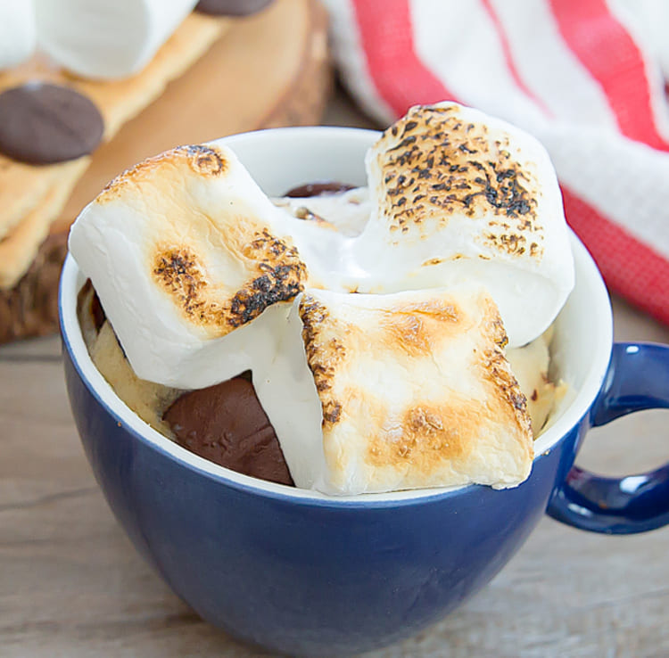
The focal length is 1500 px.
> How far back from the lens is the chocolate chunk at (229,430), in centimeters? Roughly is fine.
approx. 26 centimeters
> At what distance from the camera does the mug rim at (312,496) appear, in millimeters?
approx. 241 millimeters
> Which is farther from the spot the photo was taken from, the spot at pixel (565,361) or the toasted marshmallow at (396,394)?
the spot at pixel (565,361)
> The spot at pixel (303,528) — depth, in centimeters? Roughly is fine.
approx. 25 centimeters
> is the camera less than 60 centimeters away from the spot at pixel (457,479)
yes
